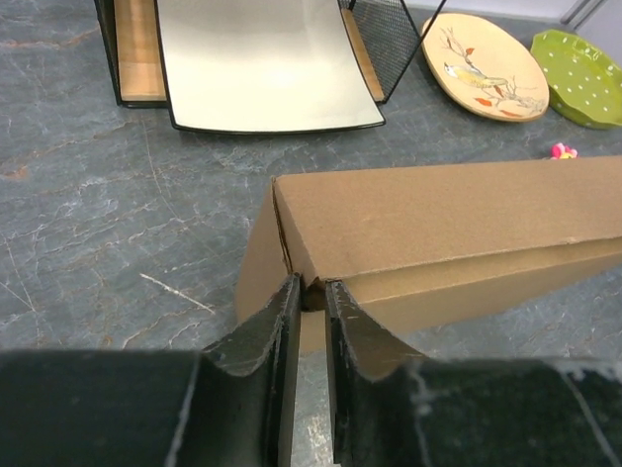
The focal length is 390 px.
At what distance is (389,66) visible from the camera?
44.7 centimetres

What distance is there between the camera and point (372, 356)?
7.4cm

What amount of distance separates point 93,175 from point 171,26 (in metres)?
0.176

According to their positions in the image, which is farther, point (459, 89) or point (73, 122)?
point (459, 89)

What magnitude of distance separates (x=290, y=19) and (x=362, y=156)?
7.38 inches

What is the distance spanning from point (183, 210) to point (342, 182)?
0.215 meters

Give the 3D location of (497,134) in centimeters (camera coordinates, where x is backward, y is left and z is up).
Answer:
(-50.9, -24.8, 13.2)

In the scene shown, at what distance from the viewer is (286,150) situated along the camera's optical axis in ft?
1.332

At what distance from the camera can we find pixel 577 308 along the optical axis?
1.370 ft

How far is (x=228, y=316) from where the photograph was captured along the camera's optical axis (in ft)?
1.045

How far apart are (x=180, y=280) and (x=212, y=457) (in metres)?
0.293

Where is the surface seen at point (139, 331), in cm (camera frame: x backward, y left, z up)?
(-29.6, 13.1, -7.5)

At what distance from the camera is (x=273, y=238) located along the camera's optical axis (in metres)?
0.178

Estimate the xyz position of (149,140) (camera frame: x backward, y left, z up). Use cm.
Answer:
(-36.9, 15.3, 8.9)

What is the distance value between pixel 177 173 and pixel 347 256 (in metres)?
0.261

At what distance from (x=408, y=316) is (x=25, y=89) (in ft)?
1.285

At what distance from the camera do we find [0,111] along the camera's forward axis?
1.126ft

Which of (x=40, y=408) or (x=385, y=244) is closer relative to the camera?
(x=40, y=408)

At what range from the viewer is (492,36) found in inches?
22.53

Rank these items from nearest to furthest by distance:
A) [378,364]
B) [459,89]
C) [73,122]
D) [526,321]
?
1. [378,364]
2. [73,122]
3. [526,321]
4. [459,89]

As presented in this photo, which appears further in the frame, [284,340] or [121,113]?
[121,113]

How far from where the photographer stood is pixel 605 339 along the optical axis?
0.409 m

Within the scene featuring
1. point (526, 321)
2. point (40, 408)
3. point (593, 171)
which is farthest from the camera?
point (526, 321)
